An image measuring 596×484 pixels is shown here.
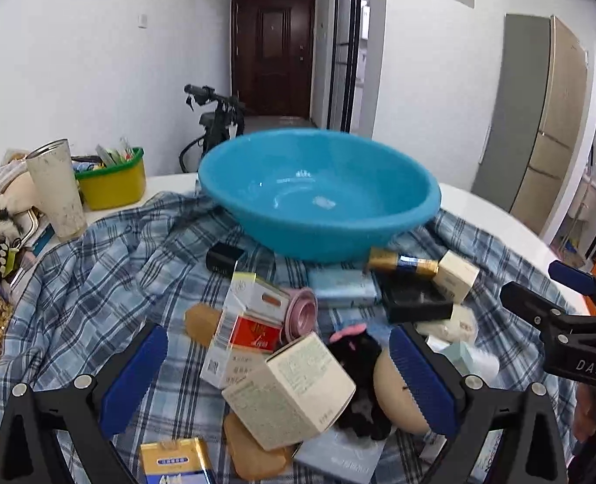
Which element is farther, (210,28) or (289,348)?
(210,28)

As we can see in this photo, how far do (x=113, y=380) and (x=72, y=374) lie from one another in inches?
8.73

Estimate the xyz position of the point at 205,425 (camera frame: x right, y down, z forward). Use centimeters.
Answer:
(-7.4, 15.2, 17.3)

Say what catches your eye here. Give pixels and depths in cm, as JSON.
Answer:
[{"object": "cream box", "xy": [289, 391], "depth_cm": 13.2}, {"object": "plaid cloth", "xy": [104, 280], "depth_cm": 25.9}]

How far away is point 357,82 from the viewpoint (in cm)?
216.5

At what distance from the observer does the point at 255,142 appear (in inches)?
17.50

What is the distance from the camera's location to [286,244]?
312 mm

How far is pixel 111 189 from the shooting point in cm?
39.1

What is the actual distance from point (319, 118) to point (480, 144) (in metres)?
2.26

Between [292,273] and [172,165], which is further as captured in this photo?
[172,165]

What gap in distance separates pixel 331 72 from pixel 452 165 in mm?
1904

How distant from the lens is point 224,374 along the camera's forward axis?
0.539ft

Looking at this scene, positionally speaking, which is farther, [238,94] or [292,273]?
[238,94]

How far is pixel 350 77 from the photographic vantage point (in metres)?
2.12

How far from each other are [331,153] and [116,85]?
937 millimetres

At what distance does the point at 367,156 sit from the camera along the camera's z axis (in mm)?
467

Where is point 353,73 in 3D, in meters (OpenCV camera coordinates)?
(0.540, -1.555, 2.088)

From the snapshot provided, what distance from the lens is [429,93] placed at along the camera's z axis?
52.84 inches
